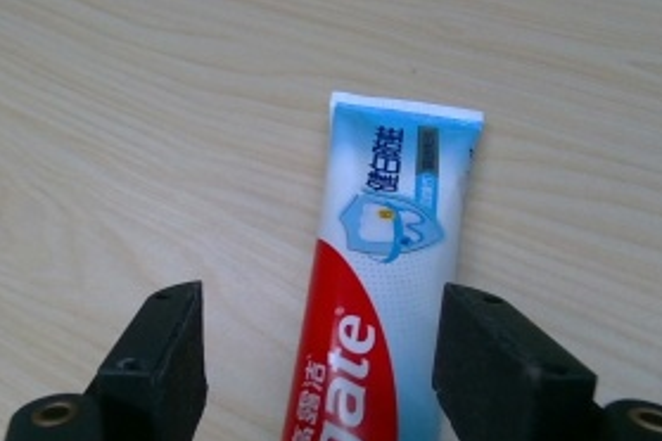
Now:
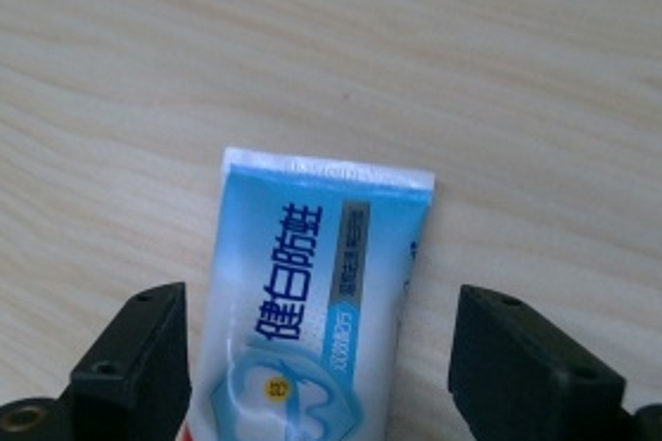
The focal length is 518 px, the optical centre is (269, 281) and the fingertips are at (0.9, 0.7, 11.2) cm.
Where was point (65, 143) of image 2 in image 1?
[203, 98]
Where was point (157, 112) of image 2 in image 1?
[273, 79]
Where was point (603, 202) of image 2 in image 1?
[606, 136]
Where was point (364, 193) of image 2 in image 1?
[434, 122]
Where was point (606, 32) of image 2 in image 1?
[602, 34]
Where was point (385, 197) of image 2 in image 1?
[449, 125]
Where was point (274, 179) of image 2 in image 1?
[370, 111]
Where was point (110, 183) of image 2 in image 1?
[240, 123]
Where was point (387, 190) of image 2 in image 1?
[451, 121]
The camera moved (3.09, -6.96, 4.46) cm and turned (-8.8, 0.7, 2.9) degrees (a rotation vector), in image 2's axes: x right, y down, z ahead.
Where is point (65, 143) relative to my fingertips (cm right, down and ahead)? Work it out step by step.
Same point in image 1: (203, 98)
Lens distortion: small
Corrected for the turn = (203, 98) rotated by (8.8, -0.7, -2.9) degrees = (180, 6)
Shift in y = 6 - 143 = -137 px
Pixels from centre = 6 - 281 = -275 px
Depth = (focal length × move down - pixels from centre × move ahead) / shift = (518 × (-6.96) - (-275) × 4.46) / (-137) = (-3605.28 - (-1226.5)) / (-137) = -2378.78 / (-137) = 17.4 cm
Right of the camera = (x - centre x) × depth / focal length = (65 - 269) × 17.4 / 518 = -6.9 cm
Down from the camera = (y - centre y) × depth / focal length = (143 - 281) × 17.4 / 518 = -4.6 cm
From the fingertips = (right, down, depth) - fingertips = (-6.9, -4.6, 17.4) - (0.9, 0.7, 11.2) = (-7.8, -5.3, 6.2) cm
Is that point where the fingertips would close? no
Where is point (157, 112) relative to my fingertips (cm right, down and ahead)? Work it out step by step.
Same point in image 1: (273, 79)
Lens distortion: small
Corrected for the turn = (273, 79) rotated by (8.8, -0.7, -2.9) degrees = (254, -19)
Shift in y = -19 - 112 = -131 px
Pixels from centre = -19 - 281 = -300 px
Depth = (focal length × move down - pixels from centre × move ahead) / shift = (518 × (-6.96) - (-300) × 4.46) / (-131) = (-3605.28 - (-1338)) / (-131) = -2267.28 / (-131) = 17.3 cm
Right of the camera = (x - centre x) × depth / focal length = (157 - 269) × 17.3 / 518 = -3.7 cm
Down from the camera = (y - centre y) × depth / focal length = (112 - 281) × 17.3 / 518 = -5.6 cm
From the fingertips = (right, down, depth) - fingertips = (-3.7, -5.6, 17.3) - (0.9, 0.7, 11.2) = (-4.6, -6.3, 6.1) cm
Is that point where the fingertips would close? no
